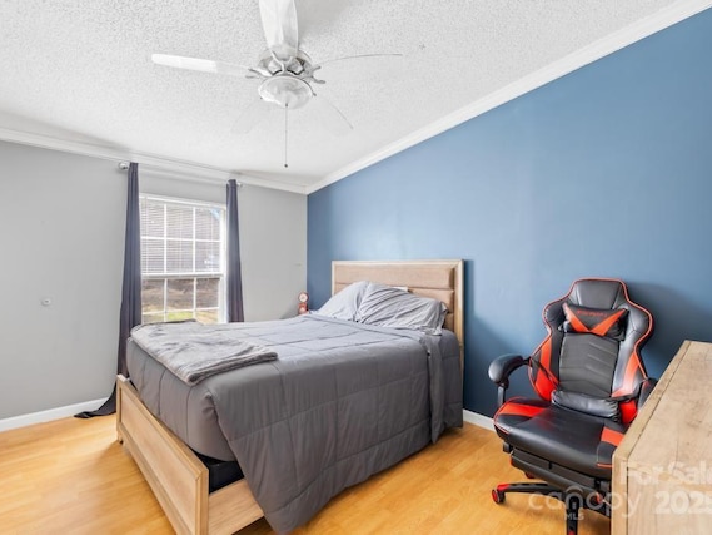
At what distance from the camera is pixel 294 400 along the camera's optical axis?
5.19 feet

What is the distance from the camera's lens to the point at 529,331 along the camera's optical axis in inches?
91.7

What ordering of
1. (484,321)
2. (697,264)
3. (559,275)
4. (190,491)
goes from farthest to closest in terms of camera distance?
1. (484,321)
2. (559,275)
3. (697,264)
4. (190,491)

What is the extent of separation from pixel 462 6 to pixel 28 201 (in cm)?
361

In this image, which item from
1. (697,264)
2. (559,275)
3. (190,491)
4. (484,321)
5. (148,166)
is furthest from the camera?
(148,166)

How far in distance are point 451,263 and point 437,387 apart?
1023 mm

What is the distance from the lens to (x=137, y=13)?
5.21 ft

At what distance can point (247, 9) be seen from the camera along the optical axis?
1.59 meters

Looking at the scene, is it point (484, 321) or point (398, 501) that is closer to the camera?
point (398, 501)

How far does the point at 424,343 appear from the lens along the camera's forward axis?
7.58 ft

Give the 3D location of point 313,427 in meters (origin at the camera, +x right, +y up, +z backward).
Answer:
(-0.21, -0.80, -1.64)

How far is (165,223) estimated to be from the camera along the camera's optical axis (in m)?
3.62

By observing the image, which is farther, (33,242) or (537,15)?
(33,242)

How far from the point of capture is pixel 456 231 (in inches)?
110

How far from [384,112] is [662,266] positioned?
207 cm

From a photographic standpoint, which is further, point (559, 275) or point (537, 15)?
point (559, 275)

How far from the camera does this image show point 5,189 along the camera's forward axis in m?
2.68

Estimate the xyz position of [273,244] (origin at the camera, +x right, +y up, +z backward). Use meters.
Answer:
(-1.11, 0.30, -4.38)

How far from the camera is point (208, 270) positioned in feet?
12.9

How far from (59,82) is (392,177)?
2.66m

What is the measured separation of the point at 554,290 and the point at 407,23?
1.83 m

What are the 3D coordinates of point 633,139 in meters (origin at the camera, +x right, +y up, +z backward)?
(1.58, 0.72, -1.90)

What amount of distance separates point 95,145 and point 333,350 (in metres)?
3.06
